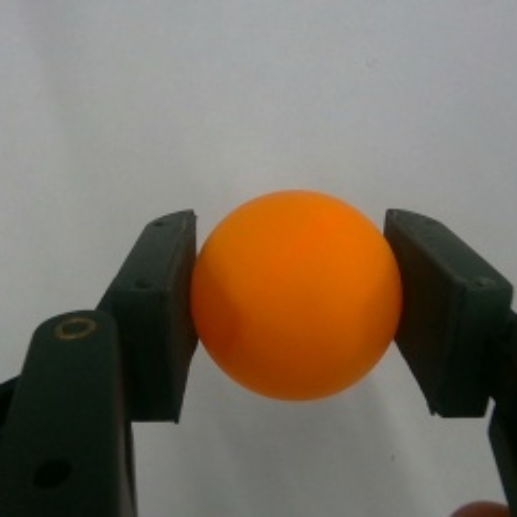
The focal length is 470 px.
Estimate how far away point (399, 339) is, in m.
0.10
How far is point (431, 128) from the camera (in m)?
0.17
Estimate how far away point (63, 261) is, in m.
0.17
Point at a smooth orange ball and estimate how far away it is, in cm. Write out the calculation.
Location: (294, 274)
Edges: (192, 296), (399, 296)
Span in pixels = 399 - 192 = 207 px
Physical span ≈ 4.1 cm
Distance = focal length × physical span / span in pixels = 470 × 4.1 / 207 = 9.3 cm
